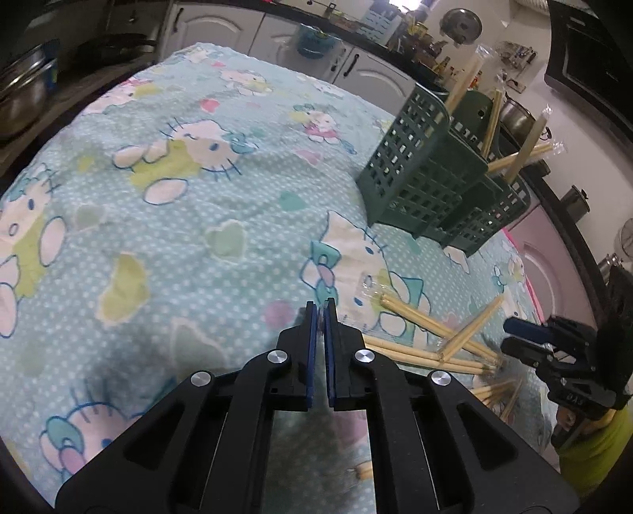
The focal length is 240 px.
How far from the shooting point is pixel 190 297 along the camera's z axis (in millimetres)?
108

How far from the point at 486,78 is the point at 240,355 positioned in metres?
1.948

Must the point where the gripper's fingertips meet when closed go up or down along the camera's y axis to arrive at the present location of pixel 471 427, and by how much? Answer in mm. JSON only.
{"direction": "down", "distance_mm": 18}

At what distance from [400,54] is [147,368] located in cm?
171.0

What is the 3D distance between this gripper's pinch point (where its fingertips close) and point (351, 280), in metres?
0.042

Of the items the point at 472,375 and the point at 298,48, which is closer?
the point at 472,375

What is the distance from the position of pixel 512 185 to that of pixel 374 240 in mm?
208

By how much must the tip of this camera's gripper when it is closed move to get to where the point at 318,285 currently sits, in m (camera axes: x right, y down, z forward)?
(0.002, -0.015, 0.018)

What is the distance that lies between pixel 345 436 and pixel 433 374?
0.068 meters

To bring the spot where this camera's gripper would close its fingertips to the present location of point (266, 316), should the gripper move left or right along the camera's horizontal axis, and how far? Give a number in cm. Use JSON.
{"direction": "left", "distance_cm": 2.6}

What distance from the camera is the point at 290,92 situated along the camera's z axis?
1.089ft

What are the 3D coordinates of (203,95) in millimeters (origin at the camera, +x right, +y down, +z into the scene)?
(-136, -189, 226)

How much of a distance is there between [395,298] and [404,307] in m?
0.010

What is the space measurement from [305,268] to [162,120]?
0.194 m

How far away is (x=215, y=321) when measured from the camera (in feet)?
0.354

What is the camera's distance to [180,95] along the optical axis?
0.685 feet

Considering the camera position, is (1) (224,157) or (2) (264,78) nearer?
(1) (224,157)

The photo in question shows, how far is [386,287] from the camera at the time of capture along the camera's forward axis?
173 millimetres

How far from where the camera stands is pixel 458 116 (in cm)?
19.0

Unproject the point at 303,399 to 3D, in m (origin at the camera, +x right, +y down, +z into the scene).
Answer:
(-0.004, 0.046, 0.067)

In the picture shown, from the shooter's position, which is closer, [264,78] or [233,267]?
[233,267]

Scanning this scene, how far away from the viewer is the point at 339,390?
0.220 feet

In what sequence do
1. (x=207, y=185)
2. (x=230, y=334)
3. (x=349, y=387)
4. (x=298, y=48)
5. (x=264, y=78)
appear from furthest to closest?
(x=298, y=48) → (x=264, y=78) → (x=207, y=185) → (x=230, y=334) → (x=349, y=387)

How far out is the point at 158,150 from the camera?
0.494ft

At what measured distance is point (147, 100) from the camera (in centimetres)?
18.1

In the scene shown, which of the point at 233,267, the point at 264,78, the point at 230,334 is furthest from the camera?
the point at 264,78

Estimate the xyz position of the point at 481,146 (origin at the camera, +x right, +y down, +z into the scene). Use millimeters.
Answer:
(187, -119, 210)
